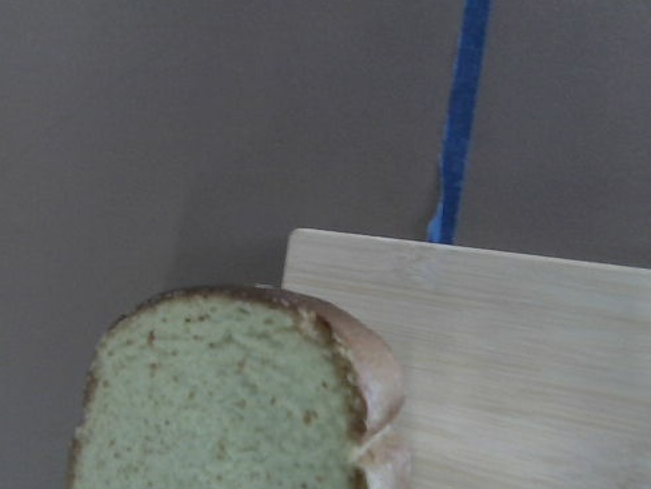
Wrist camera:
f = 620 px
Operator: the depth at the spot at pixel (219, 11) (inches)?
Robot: 11.1 inches
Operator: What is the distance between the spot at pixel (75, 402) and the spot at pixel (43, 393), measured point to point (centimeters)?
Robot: 1.9 centimeters
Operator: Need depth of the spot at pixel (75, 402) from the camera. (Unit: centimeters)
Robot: 28.4 centimeters
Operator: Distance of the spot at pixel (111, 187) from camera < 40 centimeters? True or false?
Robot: True
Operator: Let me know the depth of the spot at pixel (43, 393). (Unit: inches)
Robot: 11.4 inches
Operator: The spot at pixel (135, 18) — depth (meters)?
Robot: 0.294 meters
